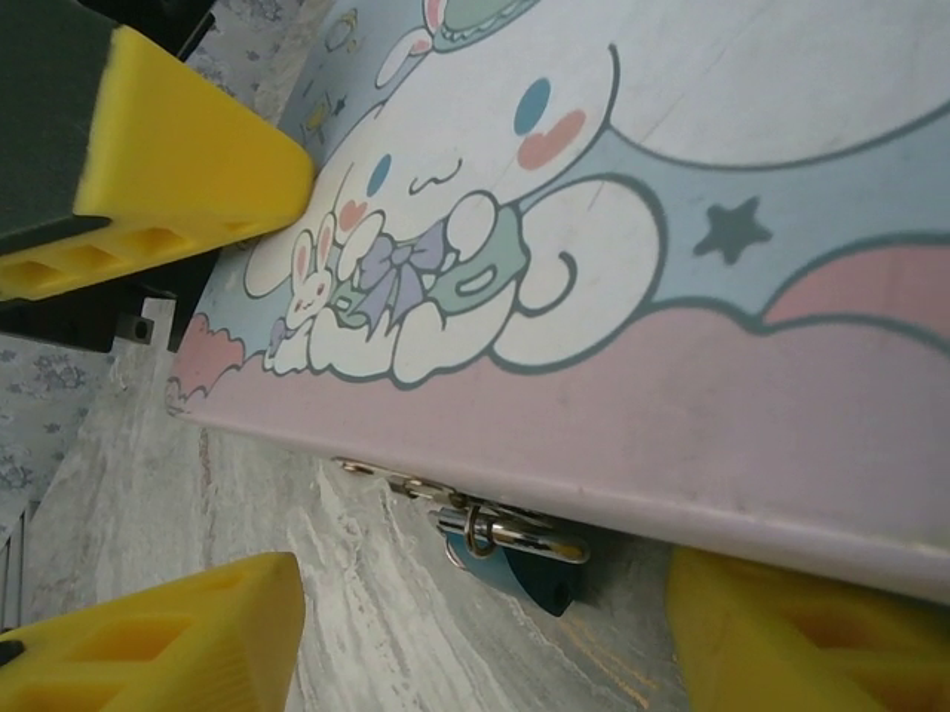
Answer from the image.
**Question:** For a straight-on approach to the tin at (670, 221), what lateral and vertical repositioning does the gripper need first?
**Answer:** 1.5 cm right; 6.2 cm up

**Question:** How far are the pincers' tips from the padlock at (512, 573)?
**Answer:** roughly 1.8 cm

